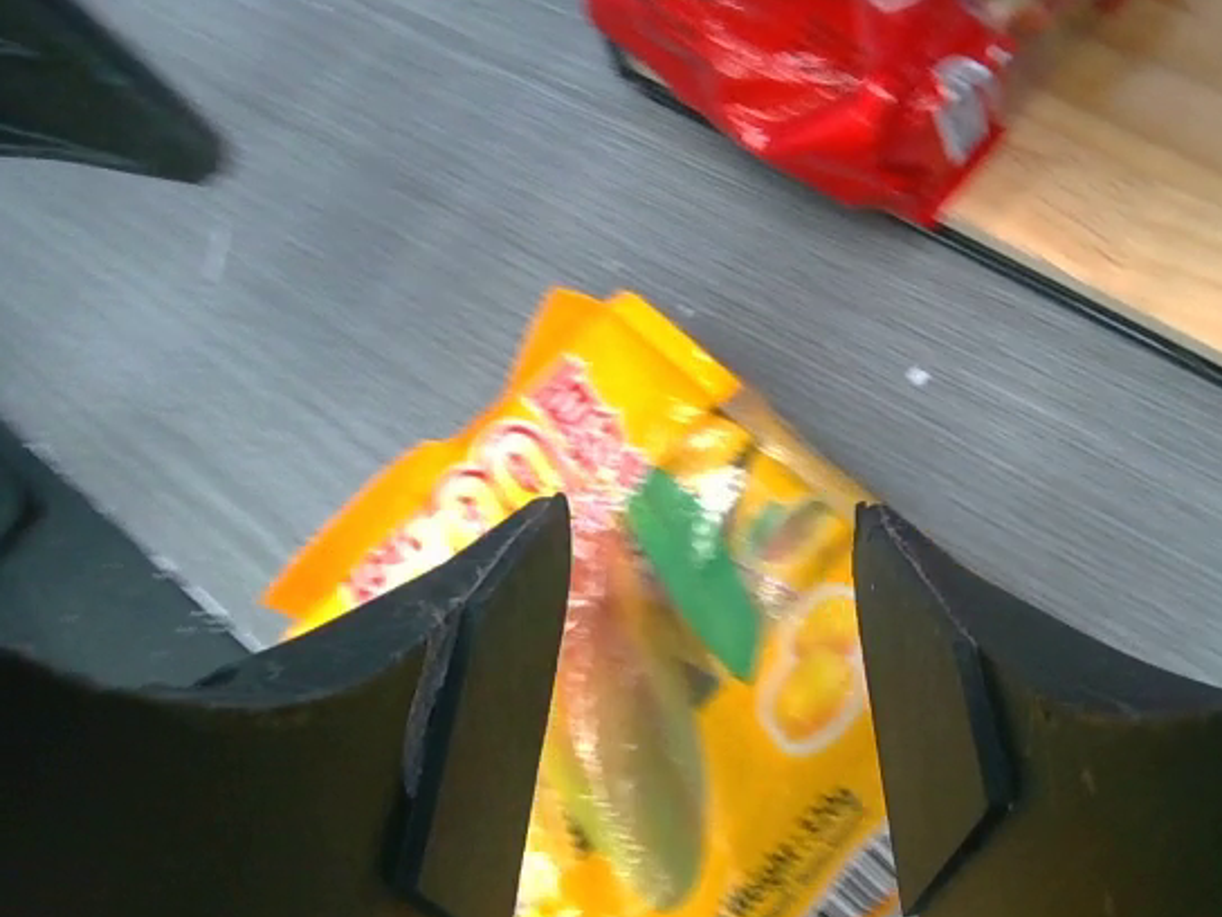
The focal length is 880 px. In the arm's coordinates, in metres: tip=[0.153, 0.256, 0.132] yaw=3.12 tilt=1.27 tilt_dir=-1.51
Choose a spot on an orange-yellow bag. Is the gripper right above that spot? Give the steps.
Orange-yellow bag: pixel (706, 825)
Going straight down, the gripper lands at: (763, 587)
Gap right in the image ≈ -0.012 m
Gap up in the image ≈ -0.049 m
Image right, in the arm's axes = (cos(yaw), sin(yaw)) = (cos(3.12), sin(3.12)) = (-1.000, 0.022)
Image up, in the arm's axes = (-sin(yaw), cos(yaw)) = (-0.022, -1.000)
Move = gap right * image right + gap up * image up = -0.012 * (-1.000, 0.022) + (-0.049) * (-0.022, -1.000) = (0.013, 0.049) m
Target = tip + move = (0.153, 0.256) + (0.013, 0.049) = (0.166, 0.305) m
Length of the move = sqrt(0.013^2 + 0.049^2) = 0.051 m
Lined up (within 0.02 m)? 0.051 >= 0.02, so no
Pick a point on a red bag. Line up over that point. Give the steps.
Red bag: pixel (850, 25)
Going straight down, the gripper lands at: (763, 587)
Gap right in the image ≈ 0.027 m
Gap up in the image ≈ 0.155 m
Image right, in the arm's axes = (cos(yaw), sin(yaw)) = (cos(3.12), sin(3.12)) = (-1.000, 0.022)
Image up, in the arm's axes = (-sin(yaw), cos(yaw)) = (-0.022, -1.000)
Move = gap right * image right + gap up * image up = 0.027 * (-1.000, 0.022) + 0.155 * (-0.022, -1.000) = (-0.030, -0.154) m
Target = tip + move = (0.153, 0.256) + (-0.030, -0.154) = (0.123, 0.102) m
Length of the move = sqrt((-0.030)^2 + (-0.154)^2) = 0.157 m
Lined up to begin with (within 0.02 m)? 0.157 >= 0.02, so no
